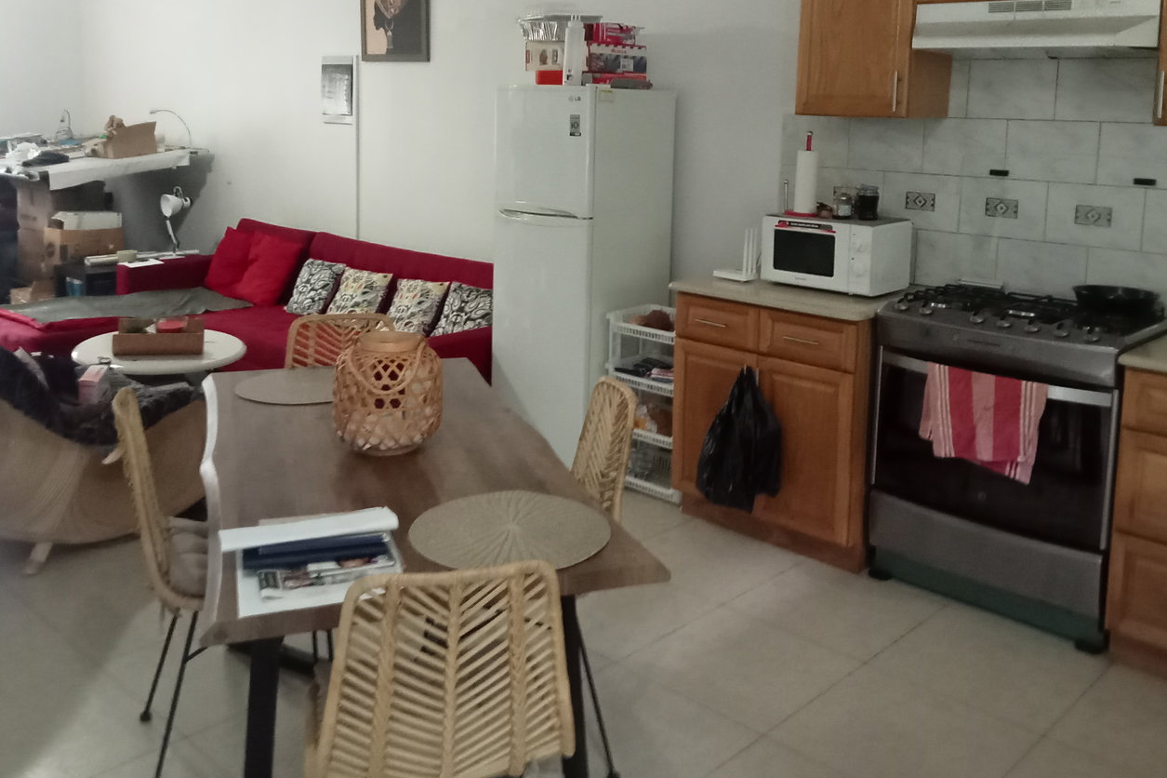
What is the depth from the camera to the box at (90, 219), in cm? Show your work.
Edges: (50, 221), (122, 220)
True size parallel to the image plane: about 42.9 cm
Size in pixels = sqrt((122 - 50)^2 + (221 - 220)^2) = 72 px
Focal length: about 1200 px
Distance from the camera = focal length * true size / size in pixels = 1200 * 42.9 / 72 = 715.0 cm
